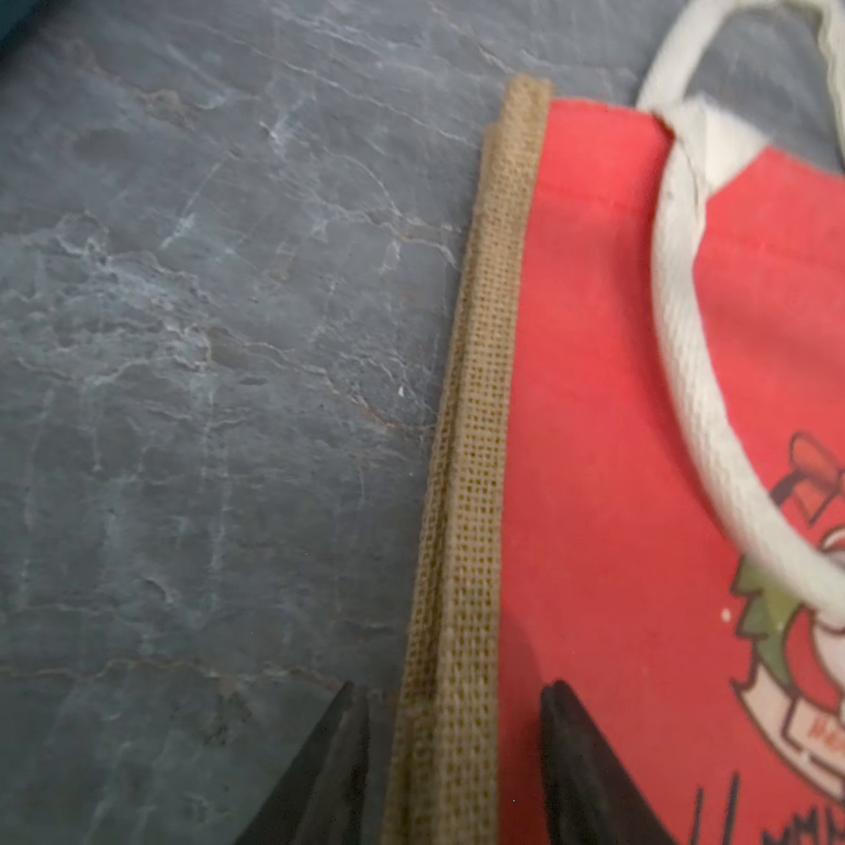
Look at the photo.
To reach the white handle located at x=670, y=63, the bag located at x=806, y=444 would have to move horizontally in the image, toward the left.
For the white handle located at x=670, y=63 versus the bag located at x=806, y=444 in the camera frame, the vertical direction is up.
